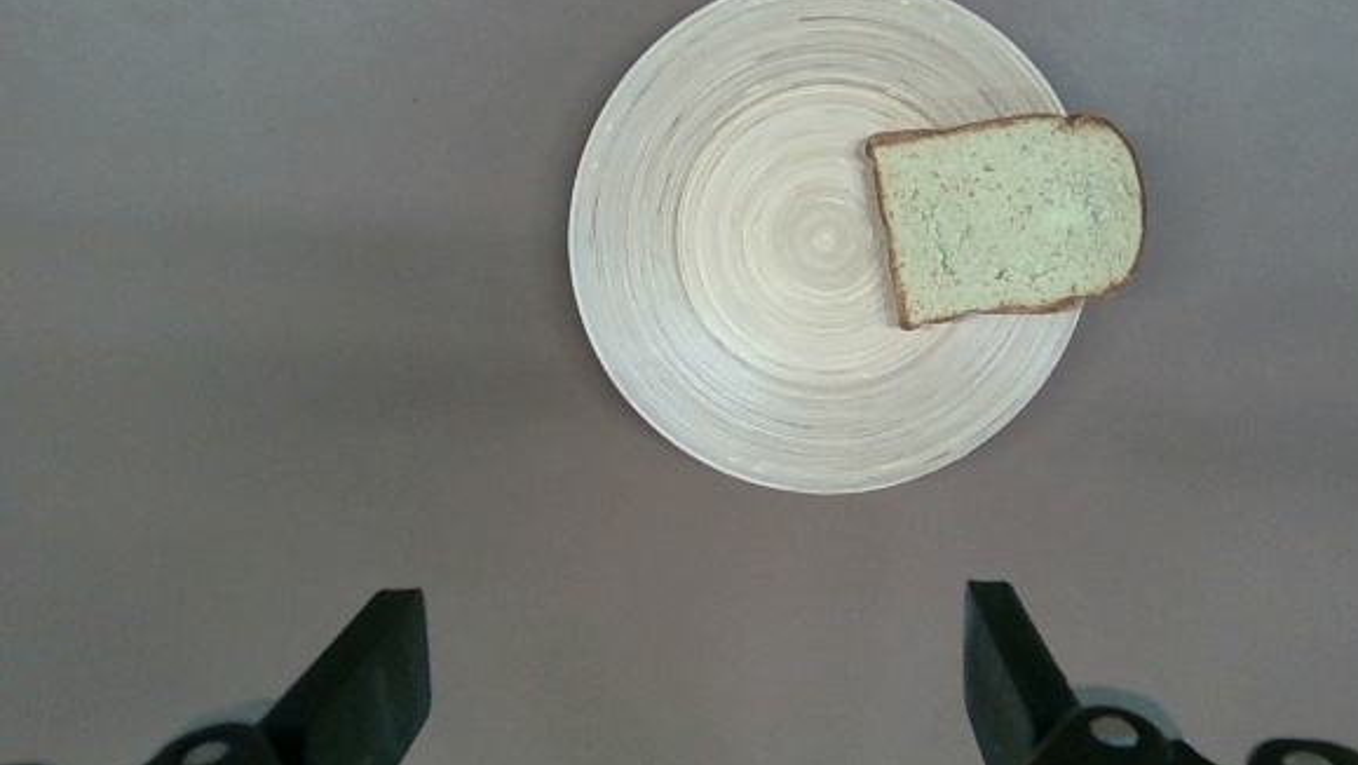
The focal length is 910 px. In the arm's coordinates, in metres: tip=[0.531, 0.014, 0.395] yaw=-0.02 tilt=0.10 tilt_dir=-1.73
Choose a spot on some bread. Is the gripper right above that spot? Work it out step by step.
Bread: pixel (1014, 214)
Spot straight below the gripper: (749, 240)
Offset right in the picture ≈ 0.148 m
Offset up in the picture ≈ 0.018 m
Picture right, in the arm's axes = (cos(yaw), sin(yaw)) = (cos(-0.02), sin(-0.02)) = (1.000, -0.020)
Picture up, in the arm's axes = (-sin(yaw), cos(yaw)) = (0.020, 1.000)
Move = offset right × picture right + offset up × picture up = 0.148 × (1.000, -0.020) + 0.018 × (0.020, 1.000) = (0.148, 0.015) m
New position = tip + move = (0.531, 0.014) + (0.148, 0.015) = (0.679, 0.029) m
Distance to move = √(0.148² + 0.015²) = 0.149 m
Lined up (within 0.02 m)? 0.149 ≥ 0.02, so no
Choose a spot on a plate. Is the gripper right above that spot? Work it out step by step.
Plate: pixel (728, 238)
Spot straight below the gripper: (749, 240)
Offset right in the picture ≈ -0.013 m
Offset up in the picture ≈ 0.002 m
Picture right, in the arm's axes = (cos(yaw), sin(yaw)) = (cos(-0.02), sin(-0.02)) = (1.000, -0.020)
Picture up, in the arm's axes = (-sin(yaw), cos(yaw)) = (0.020, 1.000)
Move = offset right × picture right + offset up × picture up = -0.013 × (1.000, -0.020) + 0.002 × (0.020, 1.000) = (-0.013, 0.002) m
New position = tip + move = (0.531, 0.014) + (-0.013, 0.002) = (0.518, 0.016) m
Distance to move = √((-0.013)² + 0.002²) = 0.013 m
Lined up (within 0.02 m)? 0.013 < 0.02, so yes
